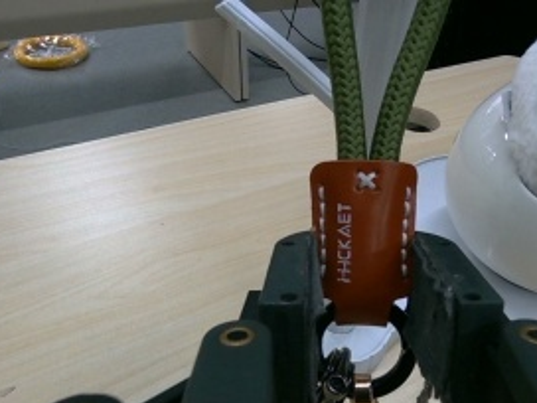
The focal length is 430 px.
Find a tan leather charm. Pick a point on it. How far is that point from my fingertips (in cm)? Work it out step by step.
Where the fingertips would meet: pixel (366, 265), depth ~ 11.4 cm
Tan leather charm: pixel (362, 190), depth ~ 8.4 cm
Forward = object depth - fingertip depth = 8.4 - 11.4 = -3.0 cm
Right of the fingertips ~ -0.3 cm
Down from the fingertips ~ -1.7 cm
Distance = sqrt(forward**2 + right**2 + down**2) = sqrt((-3.0)**2 + (-0.3)**2 + (-1.7)**2) = 3.5 cm
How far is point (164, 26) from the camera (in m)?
2.21
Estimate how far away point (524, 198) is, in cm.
20.3
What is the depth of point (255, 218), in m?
0.30
